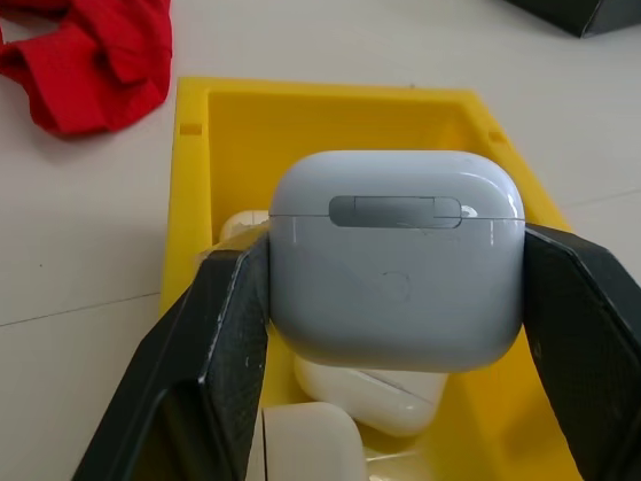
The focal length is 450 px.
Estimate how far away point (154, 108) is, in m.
0.302
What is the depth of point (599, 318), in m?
0.064
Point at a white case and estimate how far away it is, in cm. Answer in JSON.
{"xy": [395, 261], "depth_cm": 8.5}
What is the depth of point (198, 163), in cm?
15.2
